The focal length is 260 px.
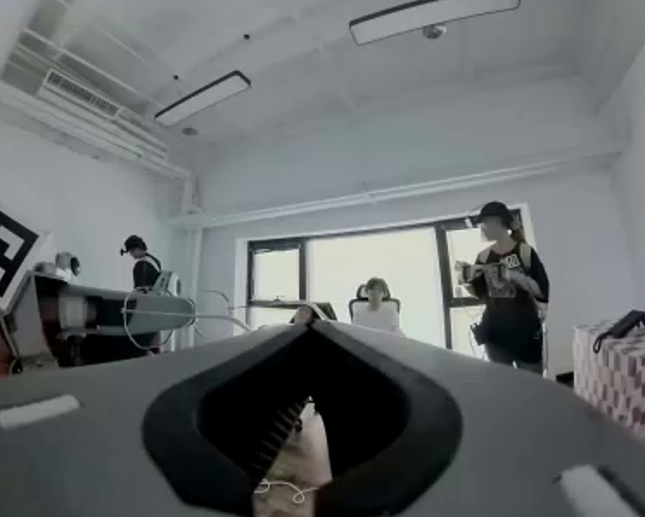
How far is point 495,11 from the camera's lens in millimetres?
1101

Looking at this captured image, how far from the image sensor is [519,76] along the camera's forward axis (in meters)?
2.160

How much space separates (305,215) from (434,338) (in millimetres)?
2147

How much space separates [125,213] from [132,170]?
647 mm

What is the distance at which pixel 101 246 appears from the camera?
9.414 ft

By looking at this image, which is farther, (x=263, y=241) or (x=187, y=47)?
(x=263, y=241)

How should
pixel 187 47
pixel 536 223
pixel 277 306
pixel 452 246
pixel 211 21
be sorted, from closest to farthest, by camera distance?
pixel 211 21 < pixel 187 47 < pixel 536 223 < pixel 452 246 < pixel 277 306

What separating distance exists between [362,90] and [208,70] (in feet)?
5.895

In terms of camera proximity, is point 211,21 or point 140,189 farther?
point 140,189

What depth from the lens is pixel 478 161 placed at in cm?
238.7

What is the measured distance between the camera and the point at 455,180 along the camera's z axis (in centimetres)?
244.8

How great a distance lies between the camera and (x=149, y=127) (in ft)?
9.656

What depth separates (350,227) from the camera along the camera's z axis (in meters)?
3.101

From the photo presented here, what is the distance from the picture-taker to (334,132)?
2974 millimetres

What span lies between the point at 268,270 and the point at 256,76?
8.415 feet

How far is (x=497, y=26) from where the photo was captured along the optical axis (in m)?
1.620

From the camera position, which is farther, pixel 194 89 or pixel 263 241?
pixel 263 241

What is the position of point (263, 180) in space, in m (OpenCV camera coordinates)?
(-0.787, -1.015, 3.309)

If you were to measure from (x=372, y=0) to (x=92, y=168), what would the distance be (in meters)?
3.860

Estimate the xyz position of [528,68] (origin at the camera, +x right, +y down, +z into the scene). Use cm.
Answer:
(249.0, -208.3, 208.1)

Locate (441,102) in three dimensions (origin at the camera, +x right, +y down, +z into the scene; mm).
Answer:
(1415, -1739, 2518)

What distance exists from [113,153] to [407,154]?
3.735m

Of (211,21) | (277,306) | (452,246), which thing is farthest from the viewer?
(277,306)
